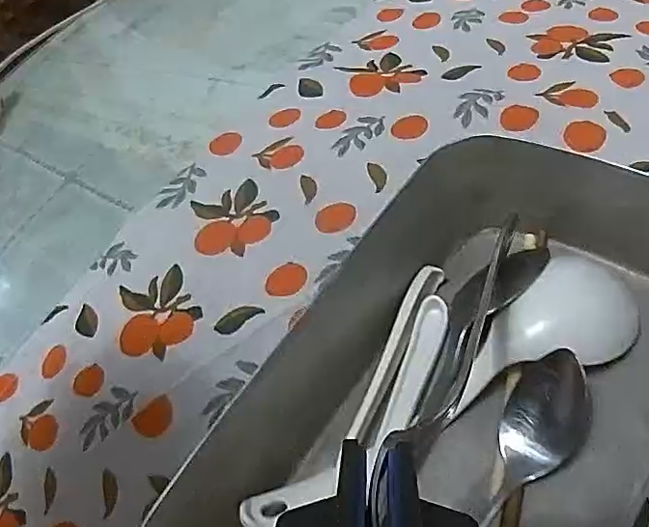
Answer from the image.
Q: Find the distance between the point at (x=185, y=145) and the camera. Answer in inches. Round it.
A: 16
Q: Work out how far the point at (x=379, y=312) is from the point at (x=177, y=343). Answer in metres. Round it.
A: 0.11
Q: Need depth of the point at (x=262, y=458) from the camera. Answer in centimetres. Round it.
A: 20
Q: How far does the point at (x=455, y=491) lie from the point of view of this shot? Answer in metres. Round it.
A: 0.19
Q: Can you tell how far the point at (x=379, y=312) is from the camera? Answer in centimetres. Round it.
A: 23
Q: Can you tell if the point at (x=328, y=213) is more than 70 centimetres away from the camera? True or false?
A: false
